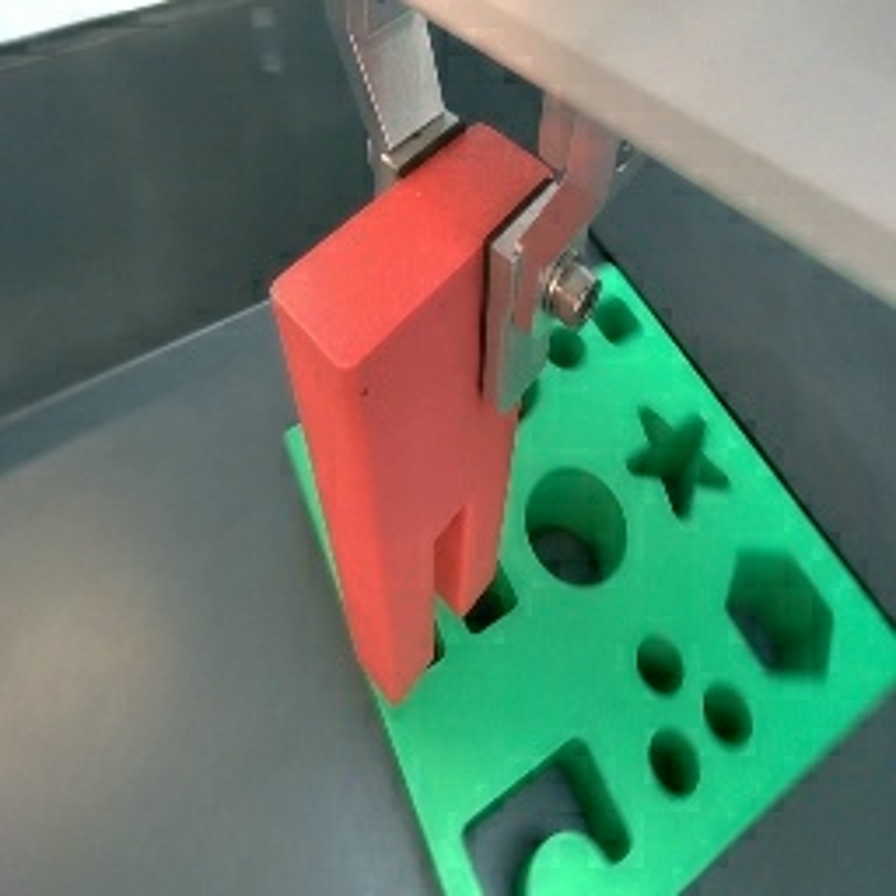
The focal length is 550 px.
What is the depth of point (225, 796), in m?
0.268
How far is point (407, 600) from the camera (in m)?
0.179
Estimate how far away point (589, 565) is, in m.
0.327
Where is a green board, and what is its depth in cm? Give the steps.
Position in the image: (663, 642)
Opposite edges: (402, 764), (776, 476)
Apparent span = √((776 − 402)² + (764 − 476)²) = 472 px
Real span ≈ 23.1 cm
Depth = focal length × real span / apparent span = 550 × 23.1 / 472 = 26.9 cm
